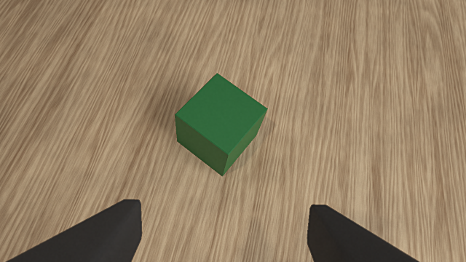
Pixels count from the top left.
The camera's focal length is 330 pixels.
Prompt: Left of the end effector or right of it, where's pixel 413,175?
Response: Right.

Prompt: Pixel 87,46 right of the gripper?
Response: No

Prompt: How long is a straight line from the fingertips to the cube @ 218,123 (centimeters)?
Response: Around 17.1 cm to the cube @ 218,123.

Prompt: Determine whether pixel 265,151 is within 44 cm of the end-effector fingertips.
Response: Yes

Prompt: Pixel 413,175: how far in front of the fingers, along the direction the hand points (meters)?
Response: Something like 0.219 m.

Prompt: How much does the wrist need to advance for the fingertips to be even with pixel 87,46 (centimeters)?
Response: Something like 27.5 cm.

